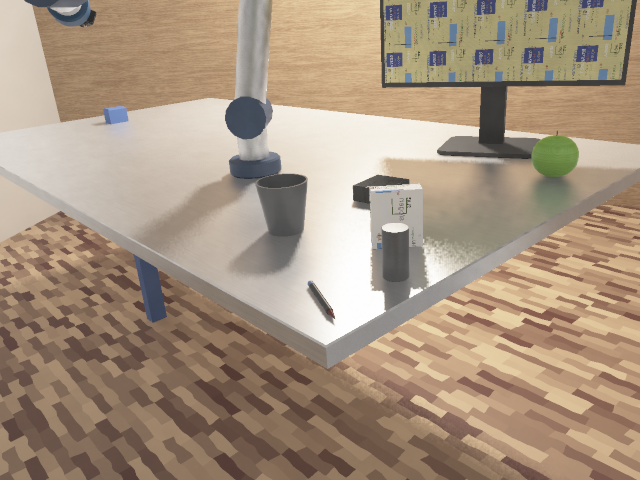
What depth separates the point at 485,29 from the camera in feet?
3.97

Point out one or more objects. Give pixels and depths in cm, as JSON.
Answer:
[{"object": "cylinder", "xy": [395, 252], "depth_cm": 68.2}, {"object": "box", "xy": [397, 211], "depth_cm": 77.5}]

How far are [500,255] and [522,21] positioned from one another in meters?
0.65

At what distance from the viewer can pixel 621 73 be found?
1131 mm

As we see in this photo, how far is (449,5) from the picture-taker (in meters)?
1.22

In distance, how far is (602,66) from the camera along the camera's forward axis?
44.93 inches

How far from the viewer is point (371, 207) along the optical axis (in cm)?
77.3

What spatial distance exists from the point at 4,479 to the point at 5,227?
88.52 inches

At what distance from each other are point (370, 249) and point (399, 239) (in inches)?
4.98

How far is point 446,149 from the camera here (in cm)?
128.3

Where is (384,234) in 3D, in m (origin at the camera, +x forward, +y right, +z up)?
(0.681, 0.080, 0.007)

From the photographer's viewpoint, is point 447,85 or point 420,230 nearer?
point 420,230

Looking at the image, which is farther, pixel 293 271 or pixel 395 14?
pixel 395 14

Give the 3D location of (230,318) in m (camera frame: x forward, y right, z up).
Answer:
(2.321, -0.376, -0.330)

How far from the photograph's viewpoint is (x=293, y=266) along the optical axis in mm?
762

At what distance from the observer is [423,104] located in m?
3.29

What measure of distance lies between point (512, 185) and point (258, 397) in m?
1.15

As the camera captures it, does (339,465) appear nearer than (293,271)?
No
